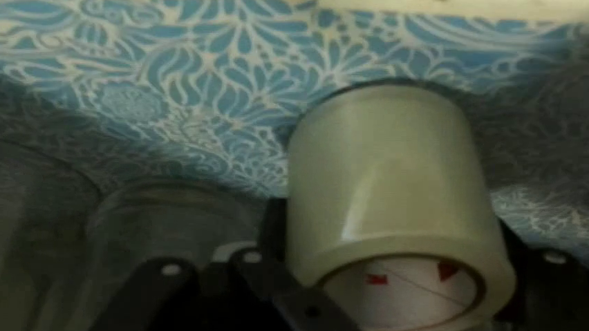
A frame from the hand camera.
How far back from the lens is the point at <361, 247> in m? A rough figure will do.
0.12 m
How far does the point at <469, 143> lie from the point of view of this shot in m? A rough figure will do.
0.15 m
Of the point at <585, 164> and the point at <371, 70>, which sits deeper in the scene?
the point at <585, 164>
Could you check which is nearer to the camera, the point at <450, 20> or the point at <339, 95>?
the point at <450, 20>
How far does the point at <450, 20> sit from the point at <585, 164> in m? A rough figure will do.
0.09 m
